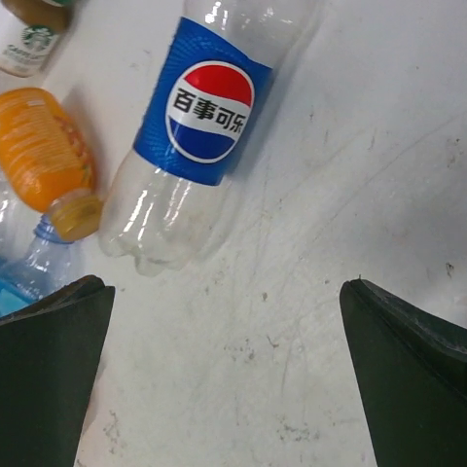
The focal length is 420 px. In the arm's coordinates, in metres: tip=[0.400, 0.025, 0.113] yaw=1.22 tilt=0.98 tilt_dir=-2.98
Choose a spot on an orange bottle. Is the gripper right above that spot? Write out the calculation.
Orange bottle: at (31, 133)
Spot straight below the gripper: (337, 256)
Error right in the image ≈ -0.215 m
Error up in the image ≈ 0.081 m
Image right, in the arm's axes = (cos(yaw), sin(yaw)) = (cos(1.22), sin(1.22)) = (0.344, 0.939)
Image up, in the arm's axes = (-sin(yaw), cos(yaw)) = (-0.939, 0.344)
Move = error right × image right + error up × image up = -0.215 × (0.344, 0.939) + 0.081 × (-0.939, 0.344) = (-0.150, -0.174) m
Goal = tip + move = (0.400, 0.025) + (-0.150, -0.174) = (0.250, -0.149) m
Length of the move = √((-0.150)² + (-0.174)²) = 0.230 m
Lined up (within 0.02 m)? 0.230 ≥ 0.02, so no
